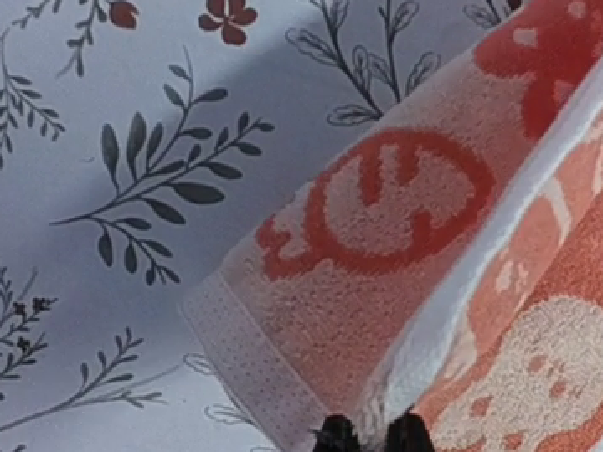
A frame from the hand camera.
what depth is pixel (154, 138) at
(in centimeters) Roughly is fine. 16
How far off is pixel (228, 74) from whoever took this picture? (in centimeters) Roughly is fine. 16
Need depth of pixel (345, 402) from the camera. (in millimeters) 135
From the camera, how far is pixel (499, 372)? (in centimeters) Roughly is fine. 16
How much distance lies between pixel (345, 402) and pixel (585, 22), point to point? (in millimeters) 127
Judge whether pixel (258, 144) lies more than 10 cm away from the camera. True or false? true
